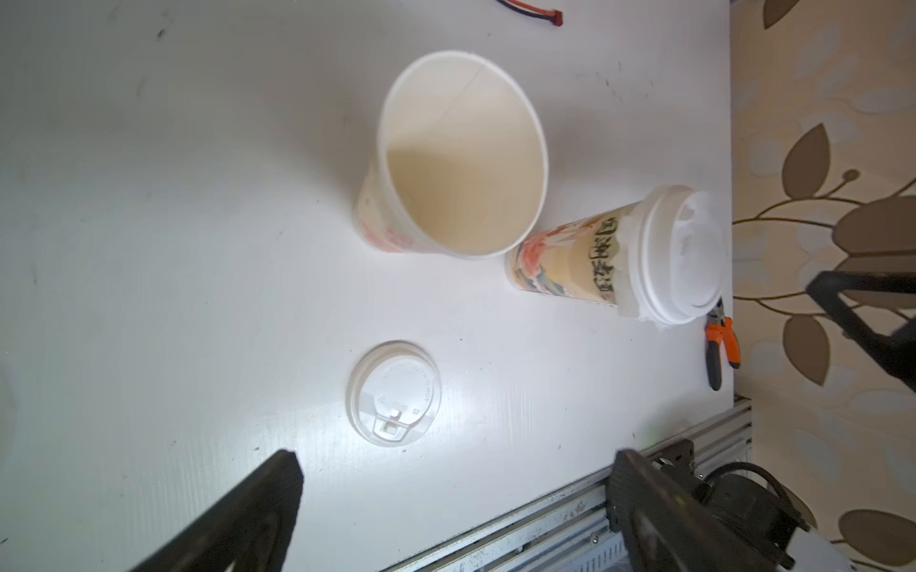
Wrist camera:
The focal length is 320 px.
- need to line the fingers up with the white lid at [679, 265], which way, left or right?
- right
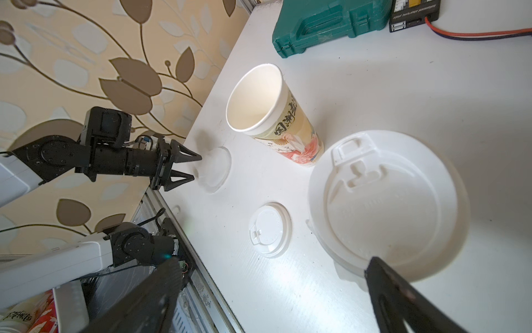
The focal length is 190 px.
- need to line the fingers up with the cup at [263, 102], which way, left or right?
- left
